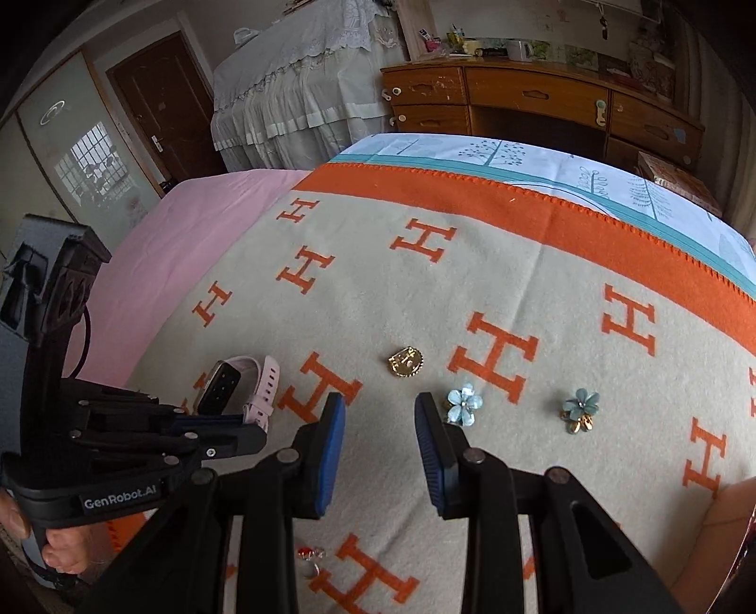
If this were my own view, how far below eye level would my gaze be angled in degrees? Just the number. 49
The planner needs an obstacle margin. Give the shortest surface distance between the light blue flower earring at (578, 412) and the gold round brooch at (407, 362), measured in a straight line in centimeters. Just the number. 8.3
